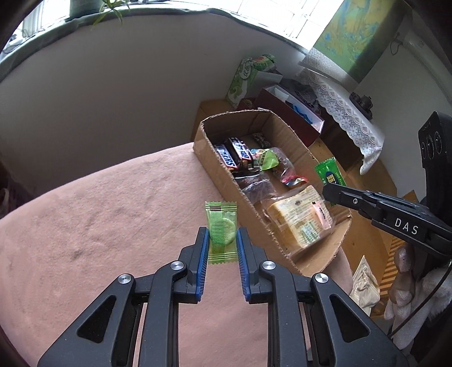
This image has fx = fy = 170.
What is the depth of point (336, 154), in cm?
118.2
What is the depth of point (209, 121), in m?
0.243
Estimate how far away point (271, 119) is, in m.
0.315
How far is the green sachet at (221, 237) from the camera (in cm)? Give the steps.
True size ≈ 4.7 cm
Edge pixels: (220, 201), (223, 262)
Apparent size = √((223 - 220)² + (262 - 201)²) = 61 px
Distance from the camera = focal length · true size / apparent size = 170 · 4.7 / 61 = 13.1 cm
